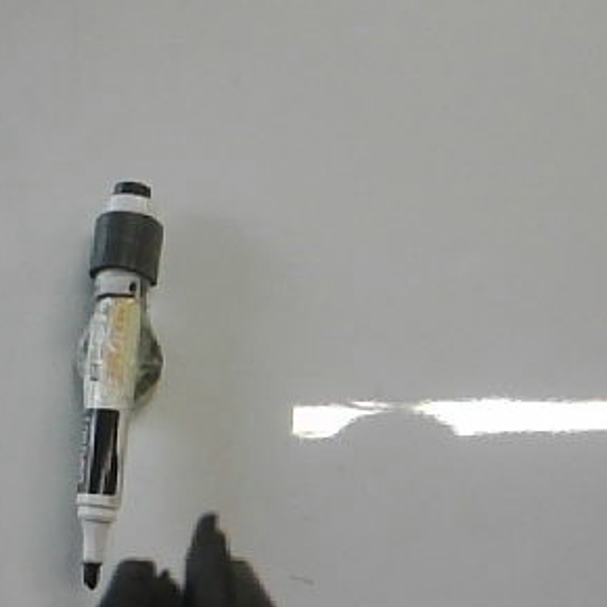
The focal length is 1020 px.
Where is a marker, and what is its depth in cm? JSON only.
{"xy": [111, 384], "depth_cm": 34.4}
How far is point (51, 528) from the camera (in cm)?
36.3
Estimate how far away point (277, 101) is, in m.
0.381
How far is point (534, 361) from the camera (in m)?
0.363
